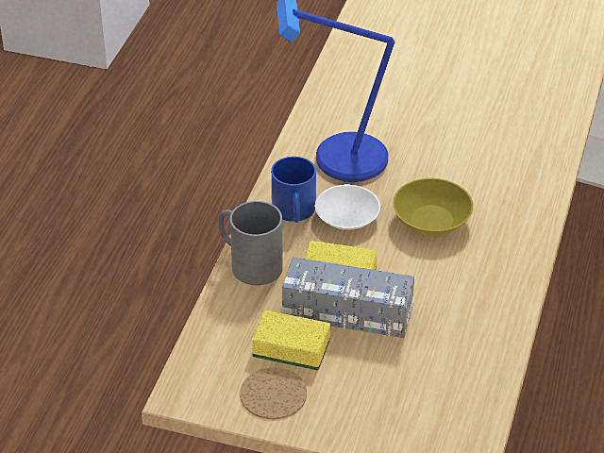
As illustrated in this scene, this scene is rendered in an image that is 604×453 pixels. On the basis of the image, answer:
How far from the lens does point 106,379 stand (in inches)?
140.40

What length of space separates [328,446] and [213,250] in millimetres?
1674

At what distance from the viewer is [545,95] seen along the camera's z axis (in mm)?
2865

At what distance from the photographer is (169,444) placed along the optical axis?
11.234 feet

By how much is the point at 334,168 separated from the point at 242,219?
0.842 feet

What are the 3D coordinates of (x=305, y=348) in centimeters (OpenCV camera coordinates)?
(0.5, 18.3, 234.3)

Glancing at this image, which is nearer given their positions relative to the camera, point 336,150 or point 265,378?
point 265,378

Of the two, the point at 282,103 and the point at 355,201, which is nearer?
the point at 355,201

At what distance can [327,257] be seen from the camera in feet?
8.17

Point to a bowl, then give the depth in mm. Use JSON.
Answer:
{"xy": [432, 206], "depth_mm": 2633}

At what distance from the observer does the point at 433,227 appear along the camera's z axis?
2.59 m

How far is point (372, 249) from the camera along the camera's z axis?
98.53 inches

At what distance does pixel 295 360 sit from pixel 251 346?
0.08 metres

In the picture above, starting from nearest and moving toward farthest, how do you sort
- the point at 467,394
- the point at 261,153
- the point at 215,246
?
the point at 467,394 < the point at 215,246 < the point at 261,153

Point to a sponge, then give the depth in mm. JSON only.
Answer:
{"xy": [291, 340], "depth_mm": 2356}

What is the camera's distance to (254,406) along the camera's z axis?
2.30 metres

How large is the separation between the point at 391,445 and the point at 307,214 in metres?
0.51

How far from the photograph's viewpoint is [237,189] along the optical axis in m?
4.06

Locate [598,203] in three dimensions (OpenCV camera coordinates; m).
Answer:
(0.763, -0.059, 4.016)
